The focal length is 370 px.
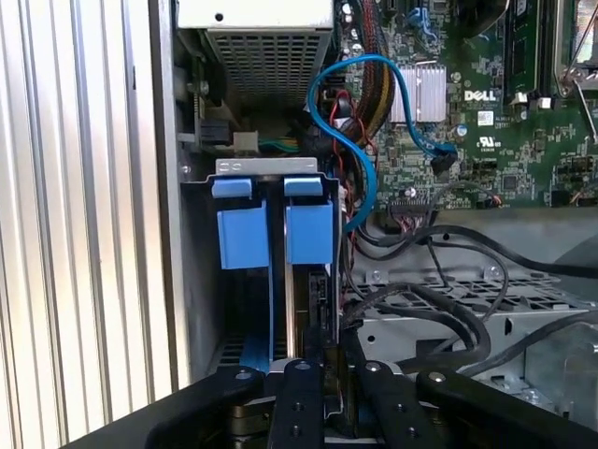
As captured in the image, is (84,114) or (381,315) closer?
(381,315)

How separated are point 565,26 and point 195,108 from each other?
308 millimetres

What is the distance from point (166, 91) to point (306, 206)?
72 mm

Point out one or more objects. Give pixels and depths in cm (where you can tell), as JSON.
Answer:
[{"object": "disk", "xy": [312, 308], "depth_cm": 17.3}, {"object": "blue cable", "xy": [371, 184]}, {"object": "green motherboard", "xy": [504, 123], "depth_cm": 30.1}]

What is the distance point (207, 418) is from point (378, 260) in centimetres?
23.9

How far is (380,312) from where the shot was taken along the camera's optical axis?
9.68 inches

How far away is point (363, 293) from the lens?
11.11 inches

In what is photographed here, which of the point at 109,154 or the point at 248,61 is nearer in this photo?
the point at 248,61

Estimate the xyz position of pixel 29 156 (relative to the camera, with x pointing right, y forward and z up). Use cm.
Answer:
(-21.7, 29.5, 5.9)

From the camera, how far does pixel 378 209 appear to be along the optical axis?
0.993ft

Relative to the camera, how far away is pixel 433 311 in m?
0.24

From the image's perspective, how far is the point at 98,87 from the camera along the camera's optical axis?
0.30 metres

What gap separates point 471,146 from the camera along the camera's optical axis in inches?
11.87

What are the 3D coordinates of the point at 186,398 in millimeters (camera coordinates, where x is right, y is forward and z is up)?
(-28, 91, -41)

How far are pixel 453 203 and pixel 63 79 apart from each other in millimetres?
333

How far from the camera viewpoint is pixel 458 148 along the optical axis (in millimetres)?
302

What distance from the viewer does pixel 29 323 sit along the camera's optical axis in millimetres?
307

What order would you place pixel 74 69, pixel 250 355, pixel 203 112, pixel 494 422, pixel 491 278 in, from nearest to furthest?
1. pixel 494 422
2. pixel 203 112
3. pixel 250 355
4. pixel 74 69
5. pixel 491 278
